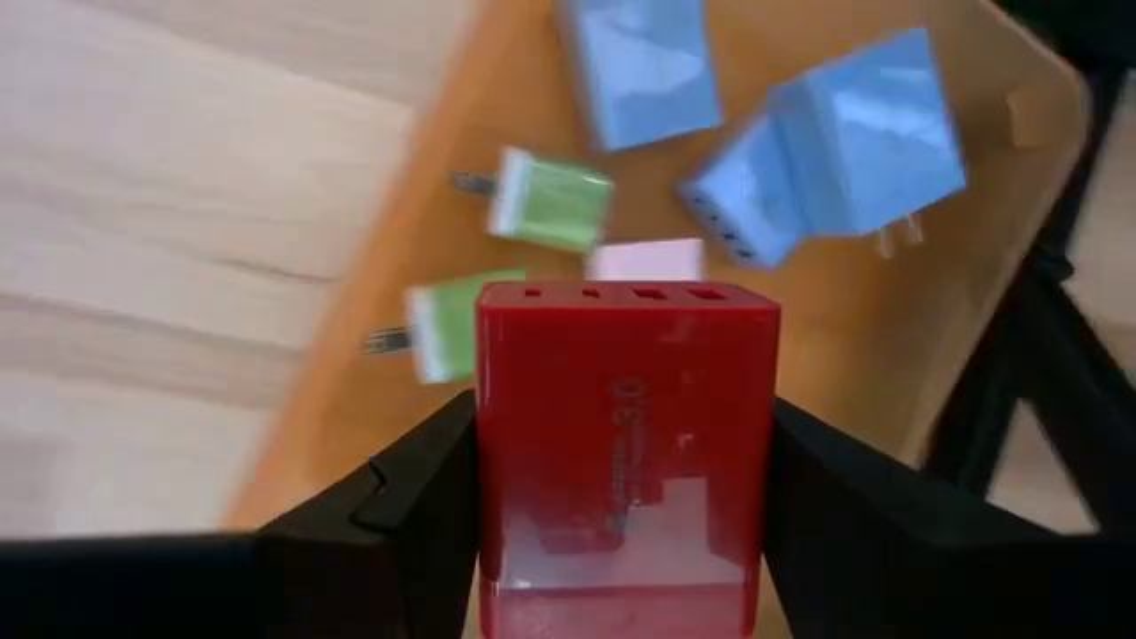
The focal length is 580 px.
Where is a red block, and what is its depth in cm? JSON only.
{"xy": [629, 364], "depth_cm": 8.1}
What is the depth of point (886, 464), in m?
0.074
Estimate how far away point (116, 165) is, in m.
0.186
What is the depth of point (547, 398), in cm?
8.1
